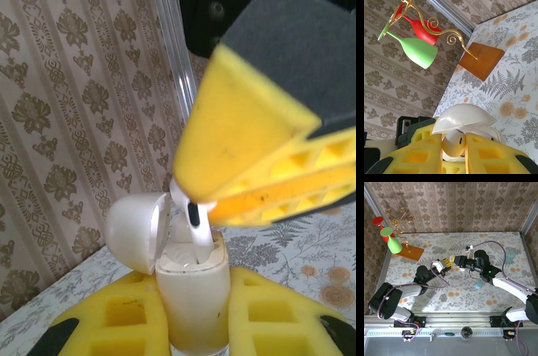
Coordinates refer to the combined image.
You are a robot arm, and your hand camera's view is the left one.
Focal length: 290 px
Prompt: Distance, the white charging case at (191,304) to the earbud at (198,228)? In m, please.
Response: Approx. 0.019 m

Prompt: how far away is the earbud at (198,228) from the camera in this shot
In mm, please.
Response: Approx. 76 mm

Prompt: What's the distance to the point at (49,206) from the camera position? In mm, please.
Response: Approx. 550 mm

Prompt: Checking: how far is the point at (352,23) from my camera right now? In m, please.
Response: Approx. 0.063 m

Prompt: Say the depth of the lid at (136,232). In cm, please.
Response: Approx. 7.5 cm

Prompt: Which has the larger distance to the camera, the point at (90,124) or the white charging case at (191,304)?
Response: The point at (90,124)

